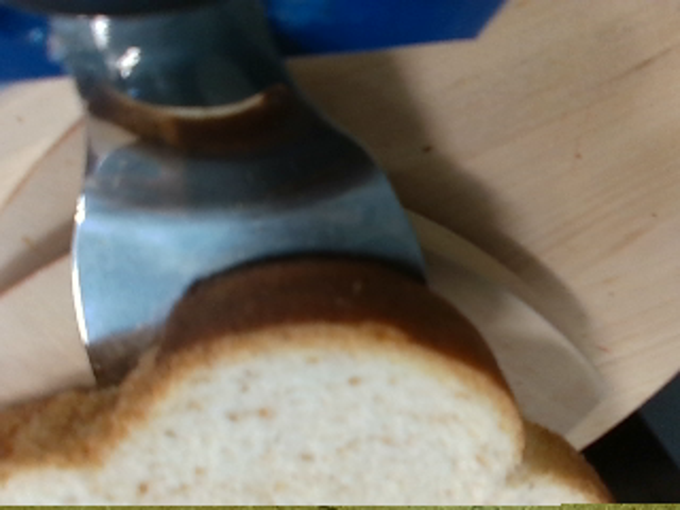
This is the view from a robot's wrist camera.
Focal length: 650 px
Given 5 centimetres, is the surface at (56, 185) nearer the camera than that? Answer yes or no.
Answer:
no
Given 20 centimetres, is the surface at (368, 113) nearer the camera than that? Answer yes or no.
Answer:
yes
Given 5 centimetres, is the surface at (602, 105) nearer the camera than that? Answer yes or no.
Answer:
no
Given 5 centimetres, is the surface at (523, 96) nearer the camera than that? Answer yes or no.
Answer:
no
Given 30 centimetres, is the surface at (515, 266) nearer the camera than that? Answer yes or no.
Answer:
yes
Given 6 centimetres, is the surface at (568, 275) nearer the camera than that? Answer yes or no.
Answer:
no
